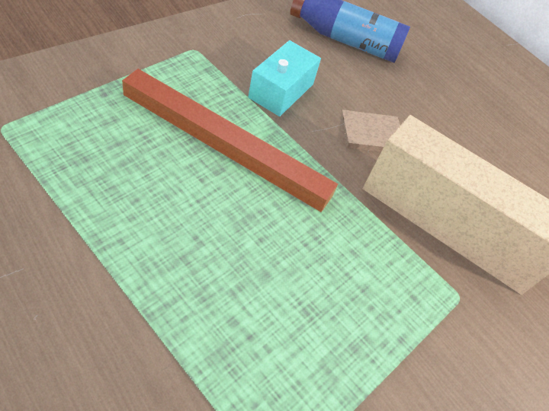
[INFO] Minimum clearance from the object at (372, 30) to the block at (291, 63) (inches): 2.9
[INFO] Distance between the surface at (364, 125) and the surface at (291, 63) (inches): 4.2
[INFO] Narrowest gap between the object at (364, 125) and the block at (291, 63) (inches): 1.9
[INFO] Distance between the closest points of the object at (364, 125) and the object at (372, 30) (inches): 3.4
